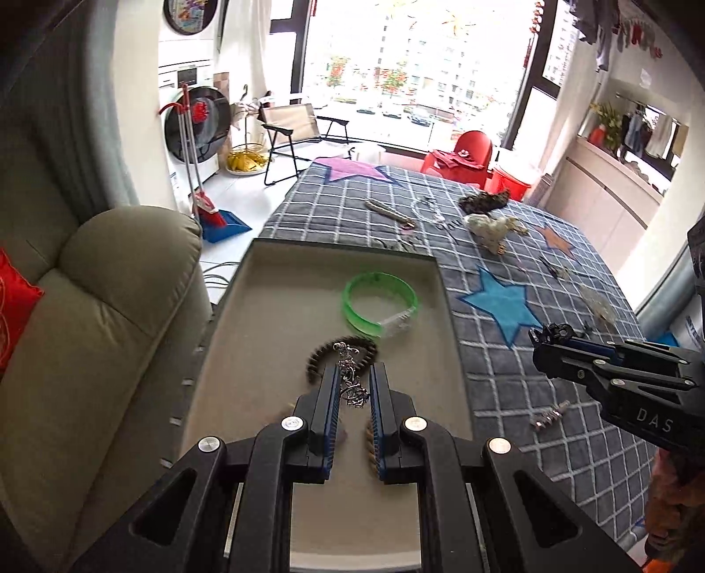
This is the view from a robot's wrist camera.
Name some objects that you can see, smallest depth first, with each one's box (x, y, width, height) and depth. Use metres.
1. dark beaded bracelet: [306, 336, 72, 48], 0.234 m
2. green plastic bracelet: [342, 272, 76, 66], 0.249 m
3. beige tray: [182, 239, 289, 332], 0.263 m
4. blue dustpan: [202, 210, 50, 33], 1.128 m
5. beige folding chair: [260, 103, 92, 83], 1.393 m
6. red plastic chair: [420, 131, 73, 58], 1.492 m

